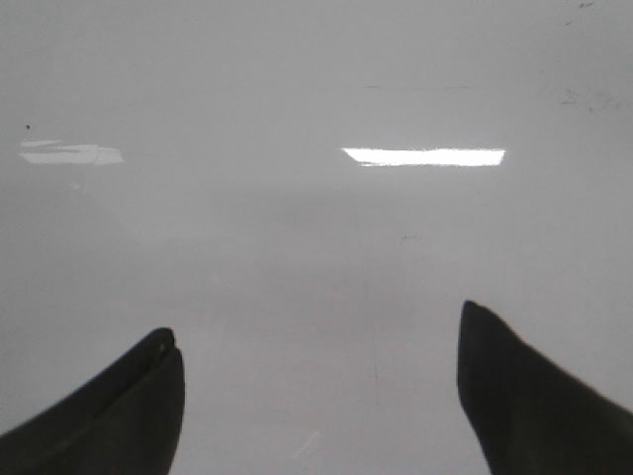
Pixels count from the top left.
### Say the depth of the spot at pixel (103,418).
7.8 centimeters.

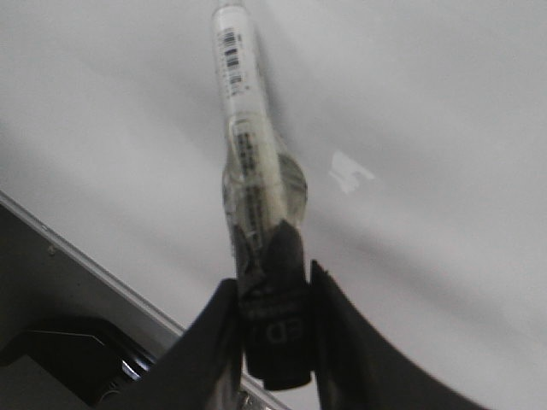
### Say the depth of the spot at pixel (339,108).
16.5 centimeters.

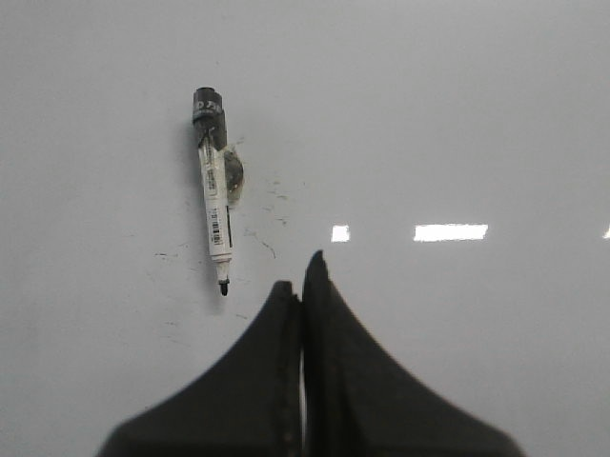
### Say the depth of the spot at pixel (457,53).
34.4 centimeters.

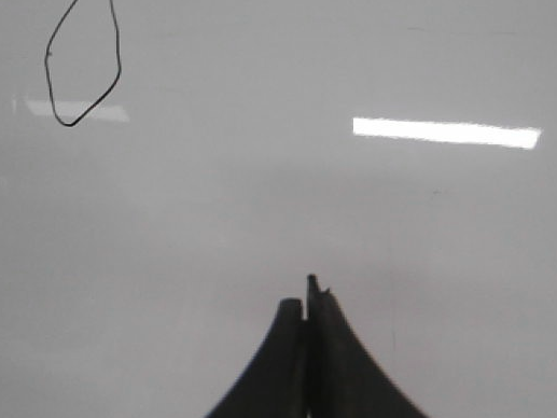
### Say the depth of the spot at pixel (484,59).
30.9 centimeters.

